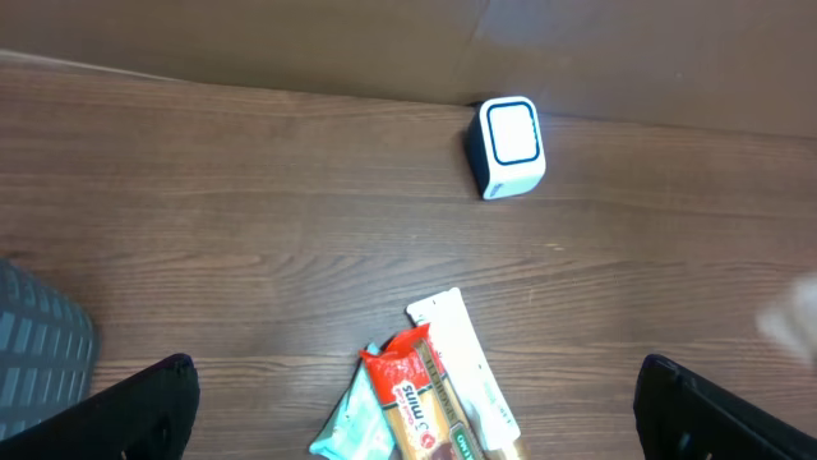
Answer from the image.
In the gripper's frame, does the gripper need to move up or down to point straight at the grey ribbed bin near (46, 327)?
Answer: down
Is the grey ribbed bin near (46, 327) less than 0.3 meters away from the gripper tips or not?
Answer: nope
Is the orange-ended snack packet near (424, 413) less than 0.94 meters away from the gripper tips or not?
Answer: yep
